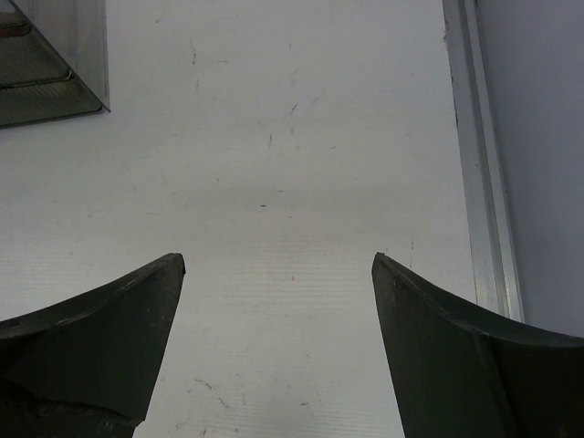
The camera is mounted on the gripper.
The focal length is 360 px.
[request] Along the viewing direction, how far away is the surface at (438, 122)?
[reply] It's about 0.359 m away.
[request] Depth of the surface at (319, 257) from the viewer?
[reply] Maybe 0.322 m.
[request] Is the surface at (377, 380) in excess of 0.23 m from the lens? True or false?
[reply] True
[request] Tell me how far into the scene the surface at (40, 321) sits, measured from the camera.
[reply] Looks like 0.077 m.
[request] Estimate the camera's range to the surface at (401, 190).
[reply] Roughly 0.339 m.
